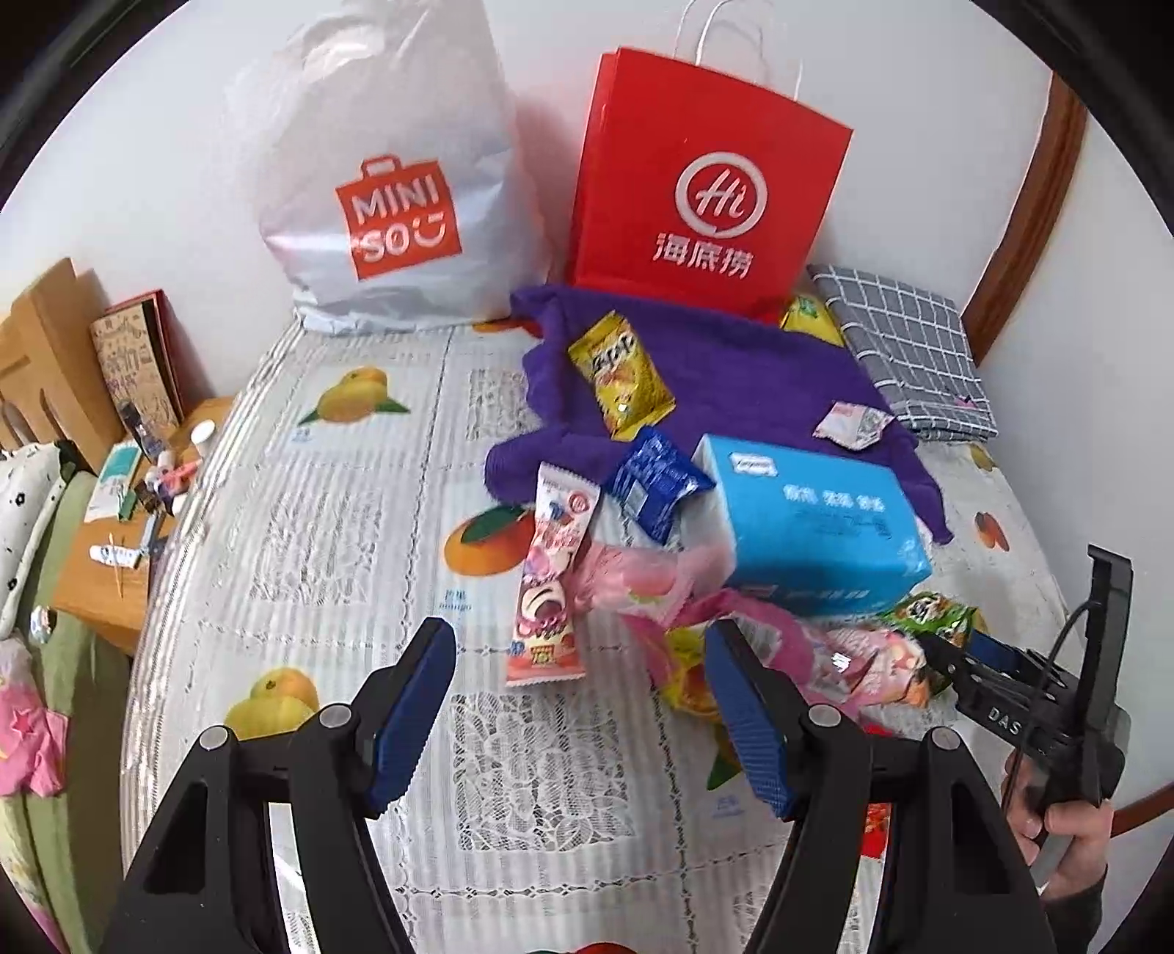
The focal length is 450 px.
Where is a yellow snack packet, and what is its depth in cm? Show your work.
Pixel: (609, 356)
Endpoints: (595, 391), (649, 358)
Span in pixels = √((649 - 595)² + (391 - 358)²) = 63 px
Actual span ≈ 4.4 cm
Distance from the camera = focal length · actual span / span in pixels = 450 · 4.4 / 63 = 31.4 cm
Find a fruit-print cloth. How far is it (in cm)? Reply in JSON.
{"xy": [564, 816], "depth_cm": 16.6}
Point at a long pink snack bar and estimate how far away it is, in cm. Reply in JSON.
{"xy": [544, 654], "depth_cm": 20.0}
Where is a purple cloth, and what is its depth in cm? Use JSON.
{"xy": [743, 379], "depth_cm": 38.9}
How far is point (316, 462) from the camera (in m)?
0.262
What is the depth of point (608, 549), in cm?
24.2
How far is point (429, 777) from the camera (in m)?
0.167
